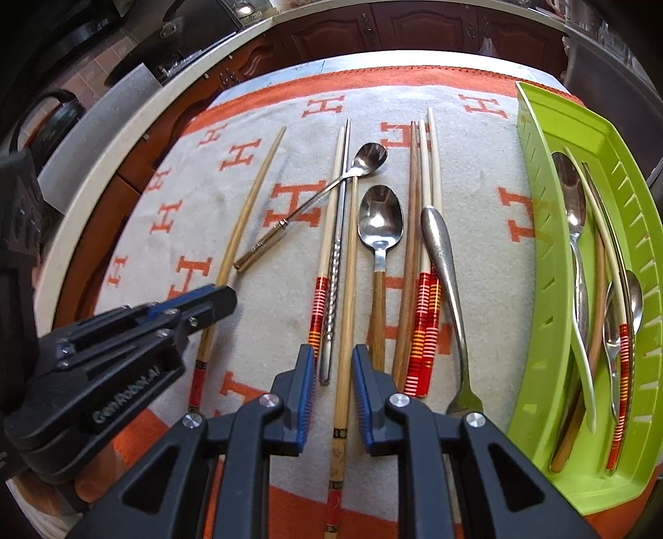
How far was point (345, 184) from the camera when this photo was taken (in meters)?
0.17

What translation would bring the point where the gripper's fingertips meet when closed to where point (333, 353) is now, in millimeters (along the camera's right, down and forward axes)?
(0, 0, 6)

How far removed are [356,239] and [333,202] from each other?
0.123 feet

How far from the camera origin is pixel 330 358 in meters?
0.13

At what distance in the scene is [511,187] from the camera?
0.455ft

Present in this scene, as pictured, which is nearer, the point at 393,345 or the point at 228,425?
the point at 228,425

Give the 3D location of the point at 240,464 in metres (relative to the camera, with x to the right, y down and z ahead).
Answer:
(-0.023, 0.045, 0.049)

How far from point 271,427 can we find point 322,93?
0.34 meters

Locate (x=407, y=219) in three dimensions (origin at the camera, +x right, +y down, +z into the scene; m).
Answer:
(0.048, -0.042, 0.153)

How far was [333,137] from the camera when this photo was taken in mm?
203

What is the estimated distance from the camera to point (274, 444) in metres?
0.06

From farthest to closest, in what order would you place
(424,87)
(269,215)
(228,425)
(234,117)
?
(234,117)
(424,87)
(269,215)
(228,425)

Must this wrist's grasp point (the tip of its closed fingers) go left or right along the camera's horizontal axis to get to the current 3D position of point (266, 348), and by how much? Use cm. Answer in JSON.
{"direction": "left", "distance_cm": 4.1}

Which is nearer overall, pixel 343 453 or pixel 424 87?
pixel 343 453

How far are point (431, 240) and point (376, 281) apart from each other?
0.130 ft

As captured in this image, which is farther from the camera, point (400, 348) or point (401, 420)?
point (400, 348)

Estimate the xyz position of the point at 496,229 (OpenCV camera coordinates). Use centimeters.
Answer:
(10.4, -3.6, 13.3)

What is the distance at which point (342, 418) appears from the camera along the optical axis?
11.5 cm

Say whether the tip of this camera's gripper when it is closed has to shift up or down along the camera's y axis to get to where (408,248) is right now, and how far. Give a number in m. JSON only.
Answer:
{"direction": "up", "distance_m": 0.058}

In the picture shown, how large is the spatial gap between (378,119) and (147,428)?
1.147 feet

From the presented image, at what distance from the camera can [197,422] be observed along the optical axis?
0.06m

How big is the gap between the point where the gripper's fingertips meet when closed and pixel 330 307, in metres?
0.03

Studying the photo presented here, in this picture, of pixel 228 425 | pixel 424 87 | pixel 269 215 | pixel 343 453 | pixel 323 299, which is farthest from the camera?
pixel 424 87

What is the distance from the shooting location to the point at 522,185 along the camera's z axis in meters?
0.14

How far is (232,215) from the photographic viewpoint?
0.20 m

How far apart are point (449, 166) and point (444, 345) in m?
0.13
